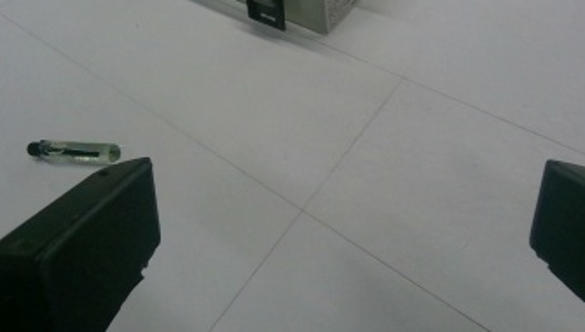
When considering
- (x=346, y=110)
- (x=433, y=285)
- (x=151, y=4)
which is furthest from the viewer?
(x=151, y=4)

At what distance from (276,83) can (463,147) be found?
106 mm

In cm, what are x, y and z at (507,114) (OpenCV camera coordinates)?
(10.8, -2.6, 18.5)

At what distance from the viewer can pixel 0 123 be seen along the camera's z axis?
9.32 inches

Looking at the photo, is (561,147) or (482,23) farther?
(482,23)

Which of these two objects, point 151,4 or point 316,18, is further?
point 151,4

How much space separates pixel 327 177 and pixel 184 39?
0.141 meters

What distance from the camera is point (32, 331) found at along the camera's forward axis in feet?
0.192

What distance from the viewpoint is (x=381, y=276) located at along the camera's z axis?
0.517ft

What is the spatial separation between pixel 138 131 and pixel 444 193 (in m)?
0.165

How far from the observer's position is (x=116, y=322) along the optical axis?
16.6 centimetres

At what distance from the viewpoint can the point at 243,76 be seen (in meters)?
0.224

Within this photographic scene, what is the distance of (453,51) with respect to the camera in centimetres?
20.9

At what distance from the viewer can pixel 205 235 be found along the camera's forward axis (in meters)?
0.179

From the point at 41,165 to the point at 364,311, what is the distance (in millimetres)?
189

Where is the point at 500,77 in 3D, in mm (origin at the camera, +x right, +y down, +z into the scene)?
(111, -47, 195)

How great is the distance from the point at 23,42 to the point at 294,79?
204 millimetres

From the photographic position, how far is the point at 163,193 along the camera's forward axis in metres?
0.194

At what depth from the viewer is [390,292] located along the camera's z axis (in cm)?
15.4

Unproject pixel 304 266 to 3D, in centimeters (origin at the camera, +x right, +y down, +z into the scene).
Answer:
(0.5, 4.3, 16.5)

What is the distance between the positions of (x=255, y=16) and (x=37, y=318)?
214mm

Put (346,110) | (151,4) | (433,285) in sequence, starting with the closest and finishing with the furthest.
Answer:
(433,285) → (346,110) → (151,4)

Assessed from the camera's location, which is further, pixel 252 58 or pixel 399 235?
pixel 252 58
